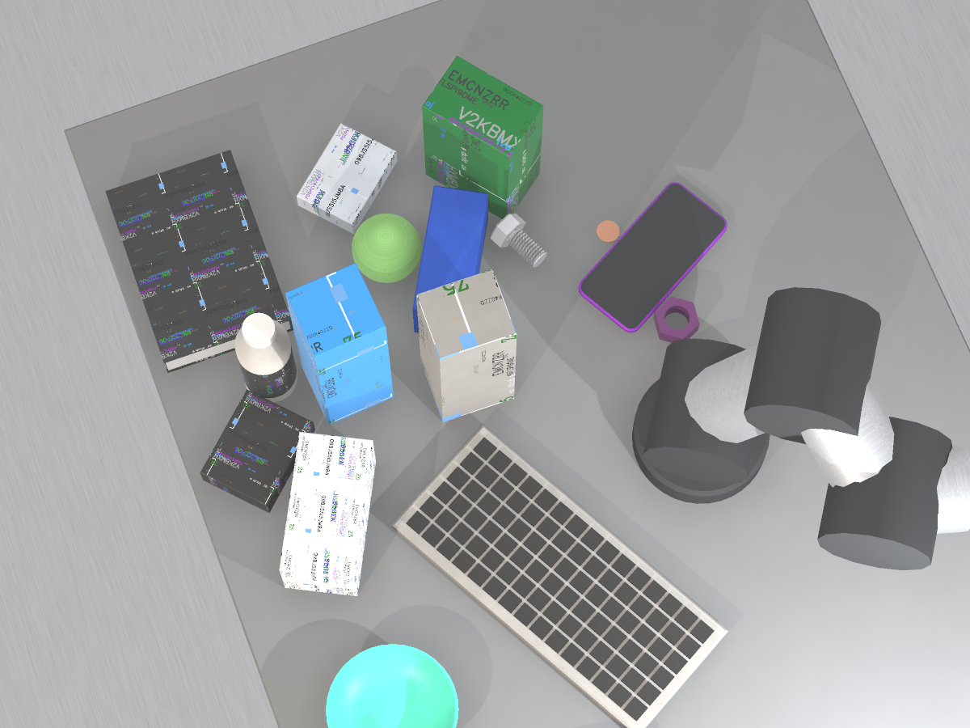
Query: Is the box at pixel (256, 451) less than 5 ft away from where the picture was taken?
Result: No
Query: Distance of the phone at pixel (652, 257) from the lens? Round it. Reply in plain English.
Result: That's 8 ft.
Query: Q: distance between the bolt at pixel (517, 239) and the box at pixel (256, 451)? Round it. Reply in plain English.
Result: roughly 1 ft
Query: How far does the bolt at pixel (517, 239) lie from the point of view of this shot? Round it. Reply in plain English.
Result: Approximately 8 ft.
Query: Depth to point (447, 476), please. Round it. Reply in plain English.
Result: It's about 8 ft away.
Query: More than 5 ft between the camera and point (891, 297)?
Result: Yes
Query: Judging from the image, how far is the phone at pixel (652, 257) from point (202, 50)? Round it. Reply in plain English.
Result: The distance is about 3 ft.
Query: Guess how far point (453, 126) is from the lens. Round it. Reply in plain English.
Result: I'd estimate 8 ft.
